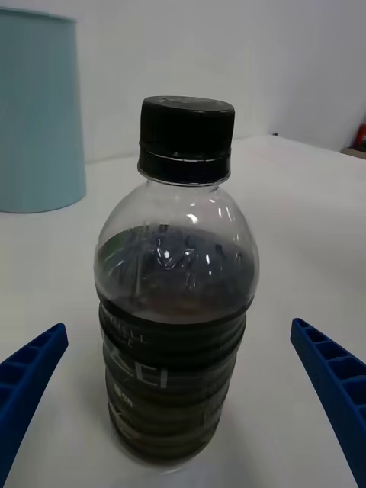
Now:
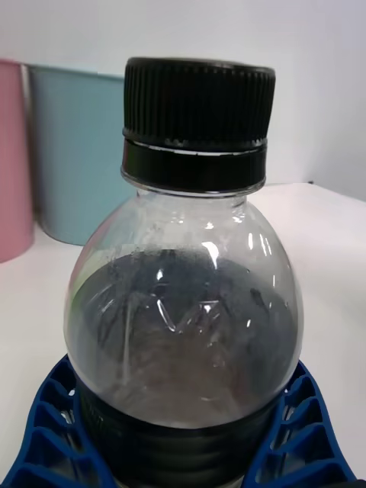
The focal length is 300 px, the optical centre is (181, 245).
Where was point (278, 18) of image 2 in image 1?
out of view
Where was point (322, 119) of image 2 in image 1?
[282, 64]
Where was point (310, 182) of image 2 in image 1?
[275, 134]
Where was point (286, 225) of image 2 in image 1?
[245, 177]
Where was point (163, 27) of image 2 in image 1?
out of view
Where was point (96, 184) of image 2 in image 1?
[25, 143]
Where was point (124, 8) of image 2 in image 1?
out of view
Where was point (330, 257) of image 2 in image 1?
[287, 205]
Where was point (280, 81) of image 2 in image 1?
[232, 21]
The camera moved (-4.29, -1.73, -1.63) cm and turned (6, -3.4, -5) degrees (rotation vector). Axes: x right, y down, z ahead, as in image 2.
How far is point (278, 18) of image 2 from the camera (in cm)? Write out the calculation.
Same point in image 1: out of view, so can't triangulate
Estimated depth ≈ 61.4 cm
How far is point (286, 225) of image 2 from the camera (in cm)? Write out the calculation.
Same point in image 1: (245, 177)
Lens distortion: small
Corrected for the turn = (245, 177) rotated by (-6, 3.4, 5) degrees = (267, 215)
Shift in x = 267 - 286 = -19 px
Pixels from centre = 267 - 181 = 86 px
Depth = (focal length · move right - pixels from centre · move ahead) / shift = (300 · (-4.29) - 86 · (-1.63)) / (-19) = (-1287 - (-140.18)) / (-19) = -1146.82 / (-19) = 60.4 cm
